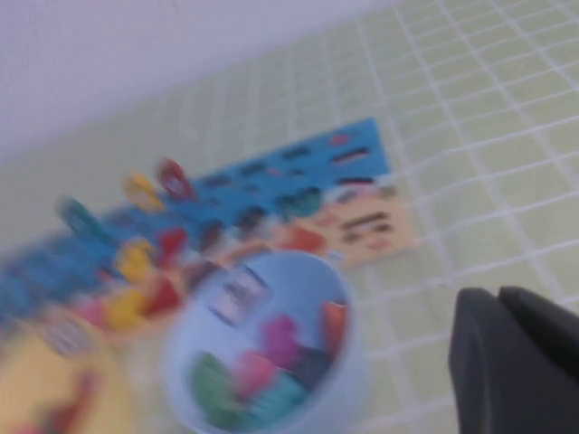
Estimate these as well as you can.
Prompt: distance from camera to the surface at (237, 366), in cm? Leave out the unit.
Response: 32.5

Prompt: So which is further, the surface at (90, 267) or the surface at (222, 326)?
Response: surface at (90, 267)

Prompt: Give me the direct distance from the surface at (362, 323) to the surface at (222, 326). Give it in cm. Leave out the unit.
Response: 9.1

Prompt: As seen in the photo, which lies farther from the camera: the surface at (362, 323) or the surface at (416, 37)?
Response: surface at (416, 37)

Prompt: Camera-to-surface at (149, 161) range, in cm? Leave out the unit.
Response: 63.8

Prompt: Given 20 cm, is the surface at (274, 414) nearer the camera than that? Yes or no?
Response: No

